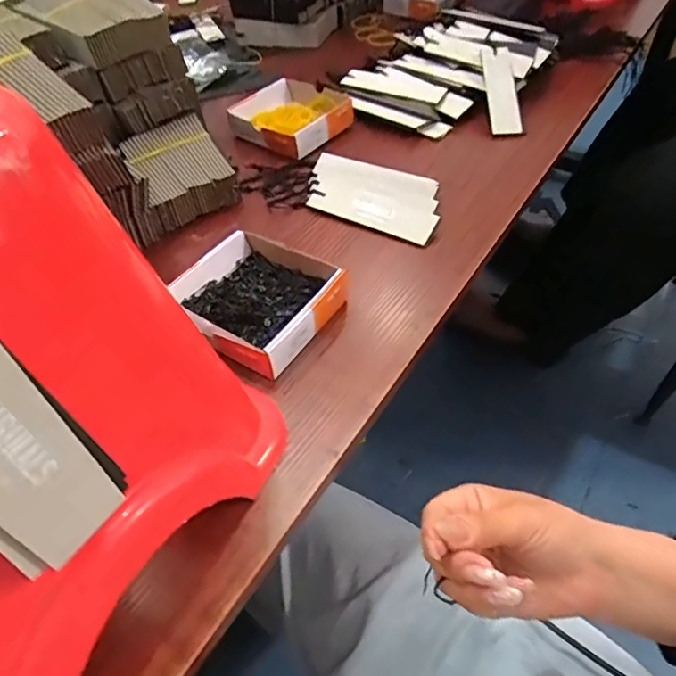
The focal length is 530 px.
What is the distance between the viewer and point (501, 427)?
43.75 inches

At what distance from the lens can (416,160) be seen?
24.30 inches

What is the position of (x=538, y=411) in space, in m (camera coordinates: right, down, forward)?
(0.426, 0.157, 1.127)

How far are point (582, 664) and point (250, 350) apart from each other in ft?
1.094

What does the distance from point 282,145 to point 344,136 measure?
3.43 inches

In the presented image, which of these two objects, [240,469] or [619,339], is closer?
[240,469]

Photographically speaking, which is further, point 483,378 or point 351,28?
point 483,378

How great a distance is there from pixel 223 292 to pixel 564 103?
0.462 m

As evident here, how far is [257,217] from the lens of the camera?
52.8 centimetres

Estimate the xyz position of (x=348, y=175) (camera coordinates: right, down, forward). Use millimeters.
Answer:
(10, -161, 523)

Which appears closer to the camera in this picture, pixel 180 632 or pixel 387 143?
pixel 180 632

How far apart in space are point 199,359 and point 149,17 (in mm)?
430

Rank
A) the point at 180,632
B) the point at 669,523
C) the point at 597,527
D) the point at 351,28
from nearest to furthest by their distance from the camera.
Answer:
the point at 180,632 < the point at 597,527 < the point at 351,28 < the point at 669,523

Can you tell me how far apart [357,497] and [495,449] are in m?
0.617

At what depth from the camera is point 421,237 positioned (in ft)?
1.535

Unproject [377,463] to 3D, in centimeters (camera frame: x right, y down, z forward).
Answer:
(8.2, 25.8, 109.1)

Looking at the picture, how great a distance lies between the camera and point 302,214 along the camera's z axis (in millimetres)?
518

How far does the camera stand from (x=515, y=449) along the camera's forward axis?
3.598 ft

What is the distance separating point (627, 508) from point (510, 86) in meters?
0.849

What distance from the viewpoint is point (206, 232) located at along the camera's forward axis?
512 millimetres

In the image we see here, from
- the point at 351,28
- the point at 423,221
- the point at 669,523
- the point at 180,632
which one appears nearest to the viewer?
the point at 180,632

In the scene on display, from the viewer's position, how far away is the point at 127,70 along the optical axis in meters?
0.553

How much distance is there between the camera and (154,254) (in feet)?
1.611
